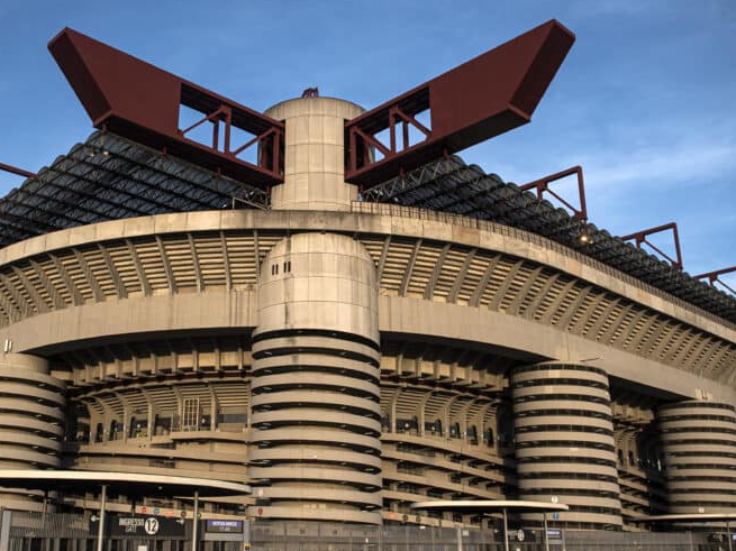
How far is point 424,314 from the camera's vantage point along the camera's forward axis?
59.1m

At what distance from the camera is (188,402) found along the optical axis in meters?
63.8

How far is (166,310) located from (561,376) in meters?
30.6

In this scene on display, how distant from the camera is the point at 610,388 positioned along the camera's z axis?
79.0 meters

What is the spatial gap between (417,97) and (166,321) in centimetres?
2238

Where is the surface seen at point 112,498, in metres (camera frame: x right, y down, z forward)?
(-19.16, 16.81, 62.18)

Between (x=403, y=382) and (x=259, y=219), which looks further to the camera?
(x=403, y=382)

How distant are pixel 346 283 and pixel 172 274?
1226cm

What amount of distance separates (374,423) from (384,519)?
9467 millimetres

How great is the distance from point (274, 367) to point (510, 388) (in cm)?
2461

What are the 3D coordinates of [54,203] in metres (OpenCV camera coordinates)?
(-22.47, -5.17, 59.53)

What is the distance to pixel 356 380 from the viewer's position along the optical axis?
53136 mm

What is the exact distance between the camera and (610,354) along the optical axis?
72.7 m

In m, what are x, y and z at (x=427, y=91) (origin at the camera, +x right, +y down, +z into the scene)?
(3.81, -11.87, 55.15)

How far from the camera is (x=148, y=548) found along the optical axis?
46.2m

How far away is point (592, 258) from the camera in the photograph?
72134 millimetres

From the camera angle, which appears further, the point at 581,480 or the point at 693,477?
the point at 693,477

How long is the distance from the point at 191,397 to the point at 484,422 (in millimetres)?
24885

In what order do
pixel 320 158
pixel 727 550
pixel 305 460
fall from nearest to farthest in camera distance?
pixel 305 460, pixel 320 158, pixel 727 550

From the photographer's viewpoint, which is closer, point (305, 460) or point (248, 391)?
point (305, 460)

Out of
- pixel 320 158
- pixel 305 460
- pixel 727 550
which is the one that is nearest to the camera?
pixel 305 460

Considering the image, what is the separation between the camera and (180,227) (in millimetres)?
54166

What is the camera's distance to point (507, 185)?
60109 millimetres
